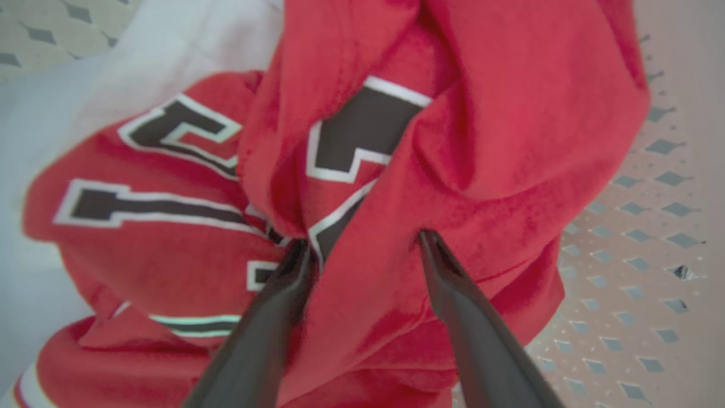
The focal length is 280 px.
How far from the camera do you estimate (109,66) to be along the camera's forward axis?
84 mm

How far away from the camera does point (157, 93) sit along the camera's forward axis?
0.090m

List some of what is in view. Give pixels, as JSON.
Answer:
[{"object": "jersey", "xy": [453, 142]}]

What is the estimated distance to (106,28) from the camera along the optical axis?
3.19 inches

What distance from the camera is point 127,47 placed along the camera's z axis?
8.3 centimetres

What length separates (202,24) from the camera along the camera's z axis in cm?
8.7

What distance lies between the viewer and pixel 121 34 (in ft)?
0.271
